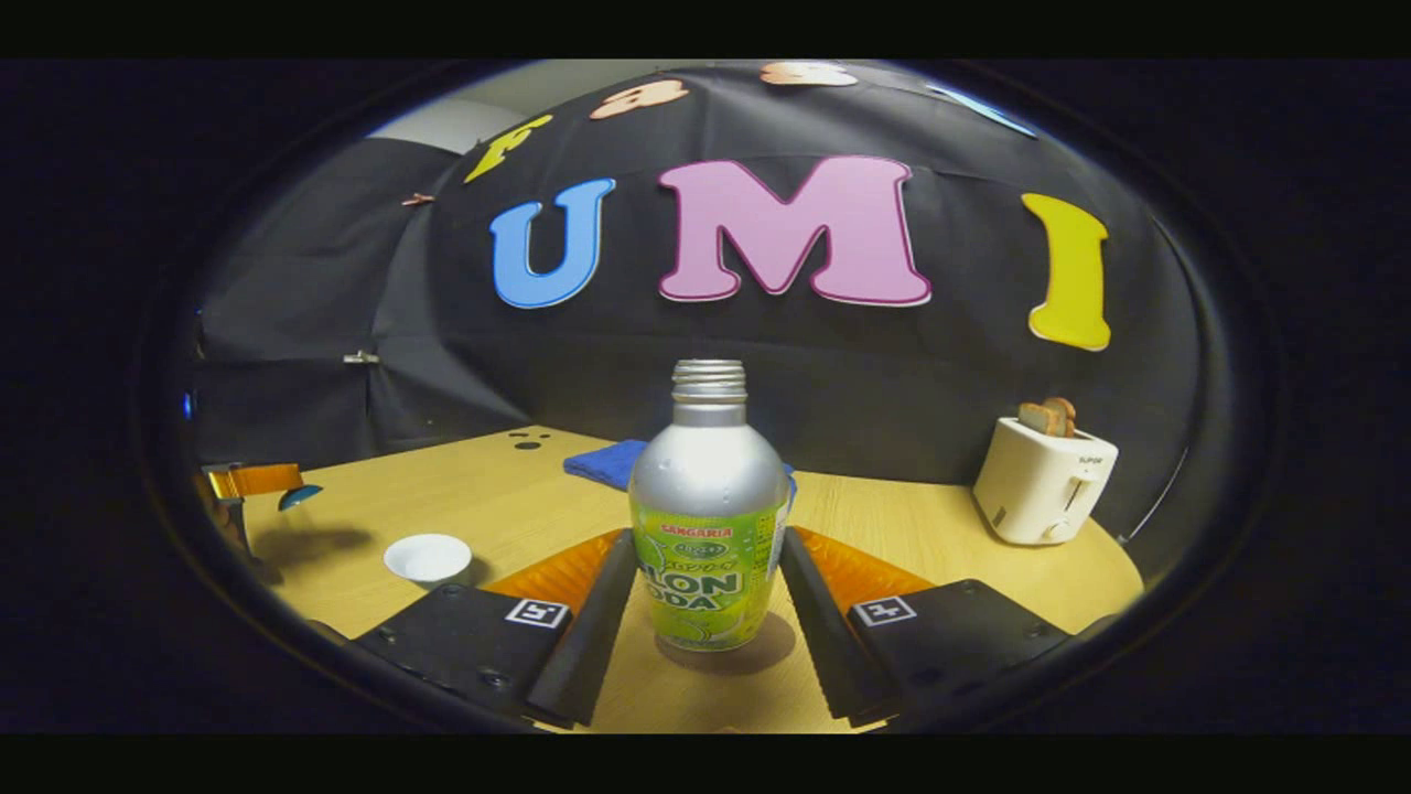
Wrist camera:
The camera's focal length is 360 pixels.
the bottle at (x=708, y=489)_width: 2.2 inches
the bottle at (x=708, y=489) depth: 4.4 inches
